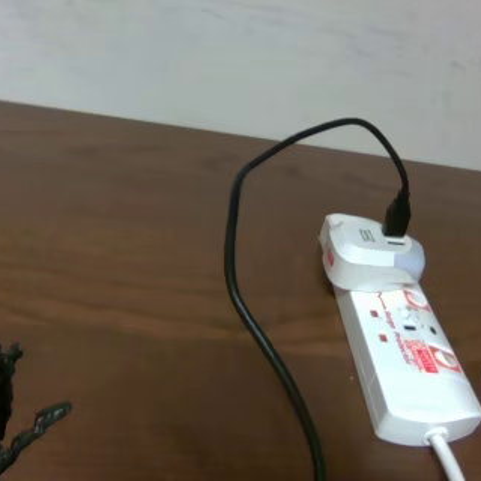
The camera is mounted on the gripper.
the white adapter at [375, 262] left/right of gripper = right
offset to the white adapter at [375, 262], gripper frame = right: 3.5 inches, down: 4.1 inches and forward: 8.7 inches
